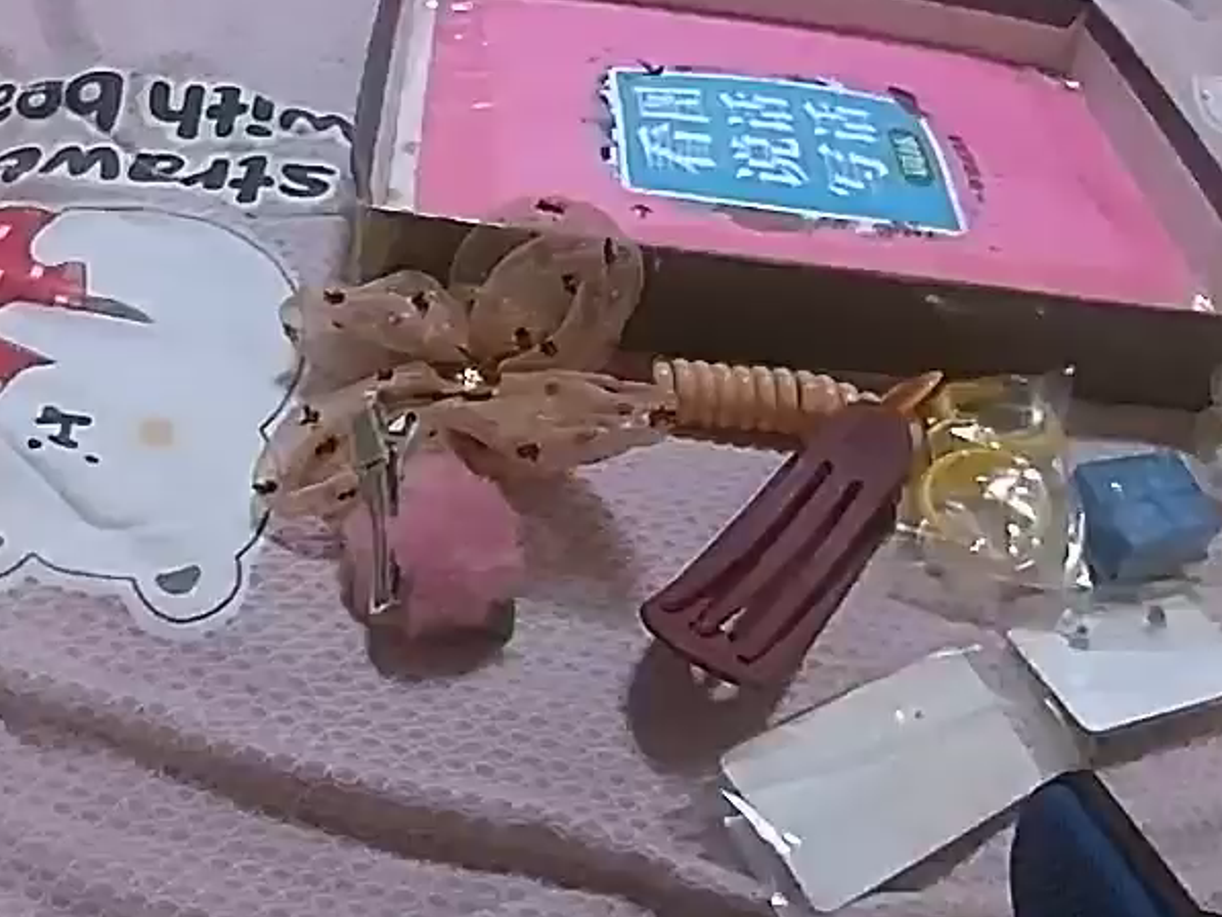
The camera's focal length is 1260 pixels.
- Quick one: tapping the maroon hair comb to move it nearer the pink pompom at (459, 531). left or right side, as seen in the image?
= right
- A crop window is centered on the pink pompom. To re-center it on the maroon hair comb, which way should it slide, left or right?
= right
